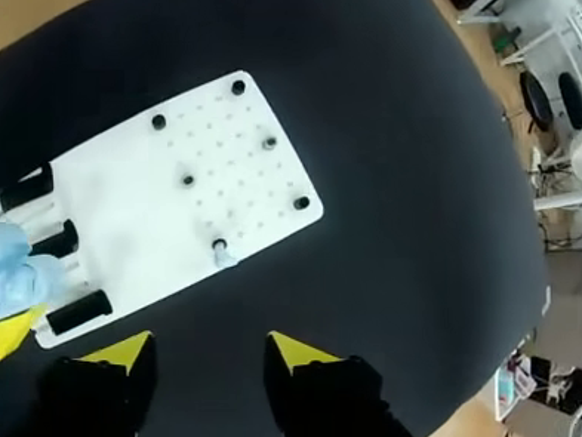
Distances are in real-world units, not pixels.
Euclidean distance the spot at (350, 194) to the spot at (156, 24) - 27 cm
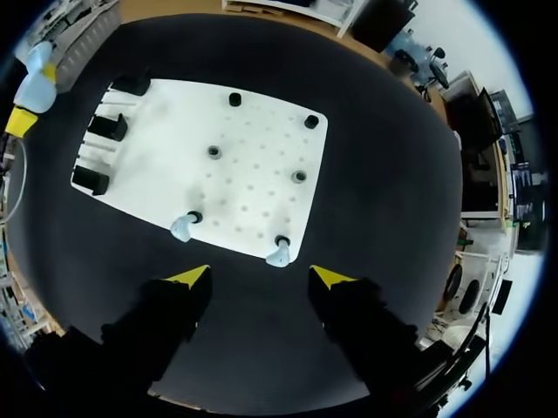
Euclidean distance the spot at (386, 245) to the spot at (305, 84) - 22 cm
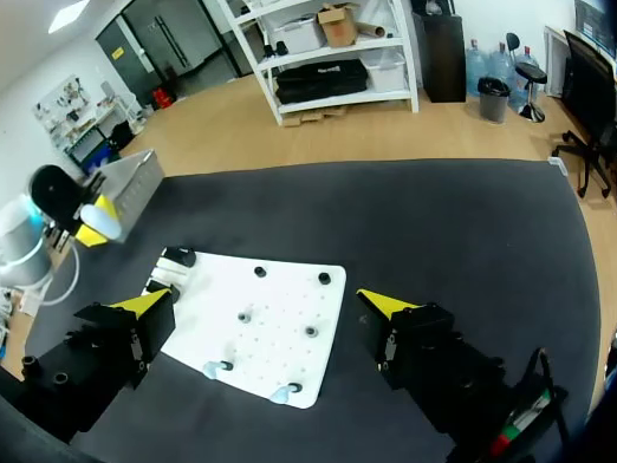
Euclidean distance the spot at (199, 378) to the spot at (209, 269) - 15 cm
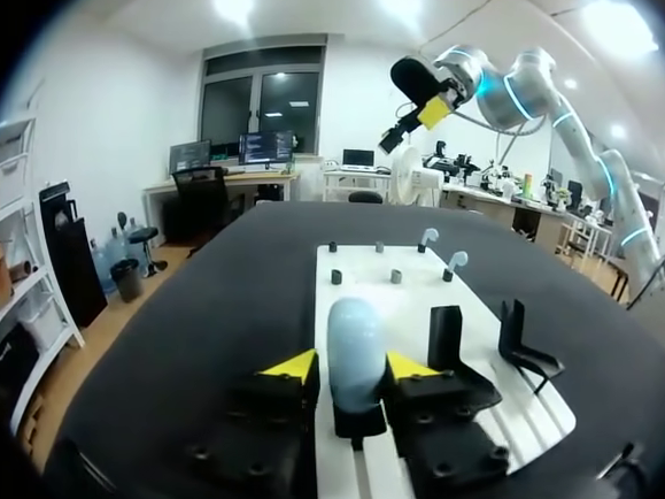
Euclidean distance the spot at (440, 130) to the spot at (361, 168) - 106 cm
